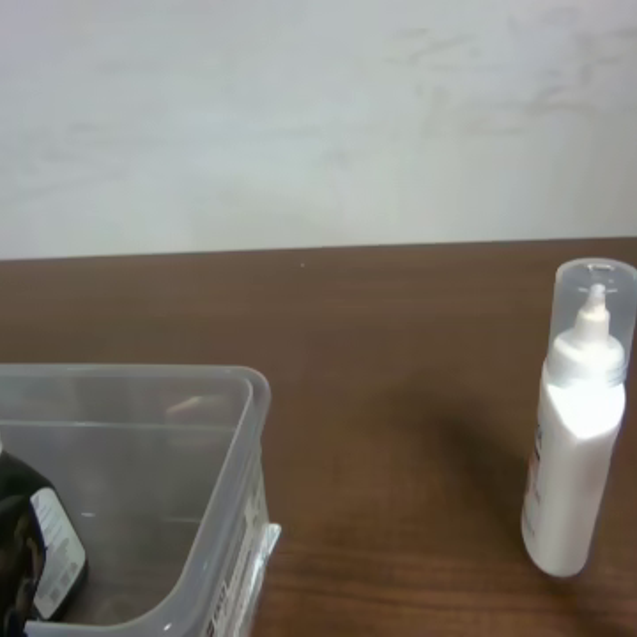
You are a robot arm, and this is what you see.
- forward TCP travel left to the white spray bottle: 11.2 cm
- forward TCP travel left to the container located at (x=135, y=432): 16.8 cm
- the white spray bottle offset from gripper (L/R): 9.9 cm right
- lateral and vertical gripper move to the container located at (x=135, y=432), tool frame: 9.4 cm left, then 10.4 cm down
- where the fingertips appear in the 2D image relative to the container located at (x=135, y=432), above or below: below
